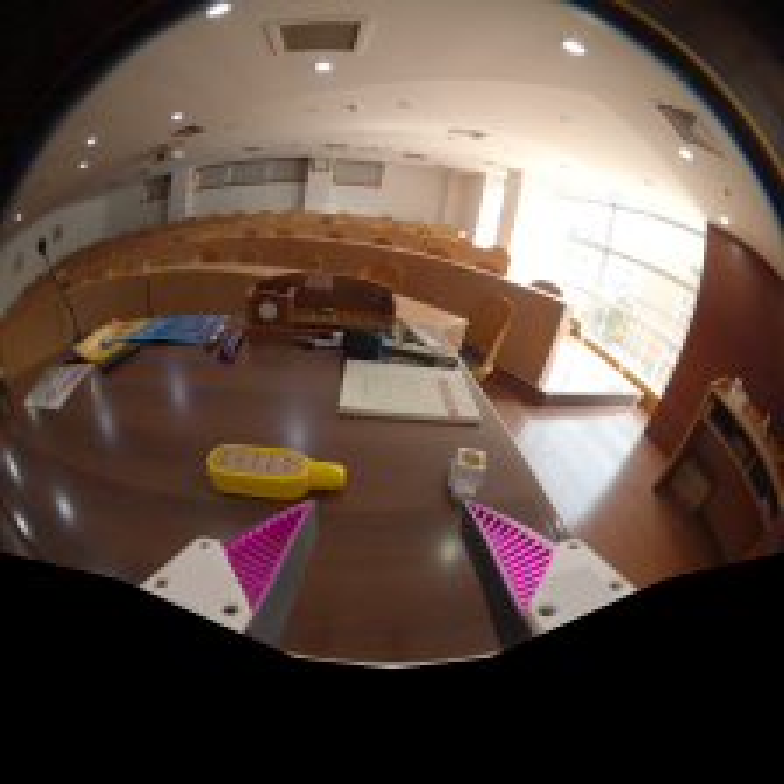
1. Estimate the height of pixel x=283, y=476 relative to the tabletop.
About 1.5 inches
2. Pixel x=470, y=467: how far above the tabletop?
About 1.9 inches
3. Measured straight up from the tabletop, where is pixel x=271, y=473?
About 1.5 inches
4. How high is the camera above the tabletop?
About 12.5 inches
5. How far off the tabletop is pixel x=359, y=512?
About 0.0 inches
